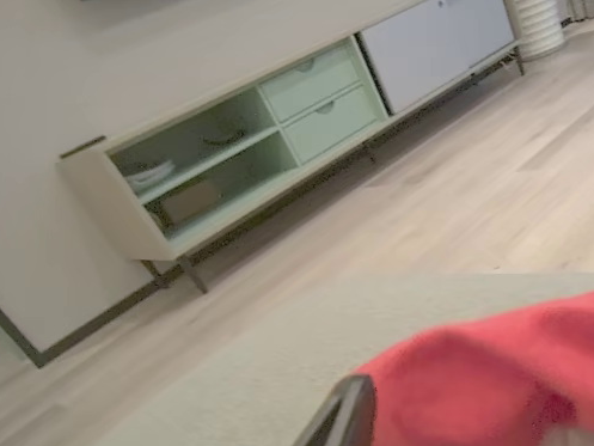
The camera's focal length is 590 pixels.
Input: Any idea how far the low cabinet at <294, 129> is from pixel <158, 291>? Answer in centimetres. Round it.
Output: About 75 centimetres
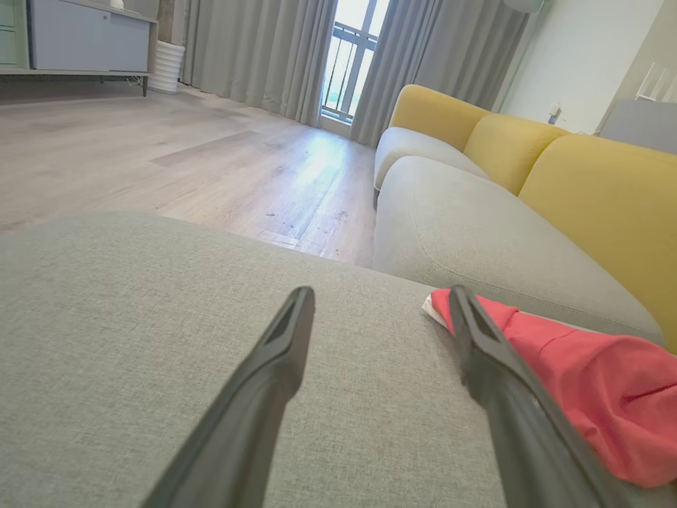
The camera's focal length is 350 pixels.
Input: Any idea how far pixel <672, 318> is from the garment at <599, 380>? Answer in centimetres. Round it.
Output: About 68 centimetres
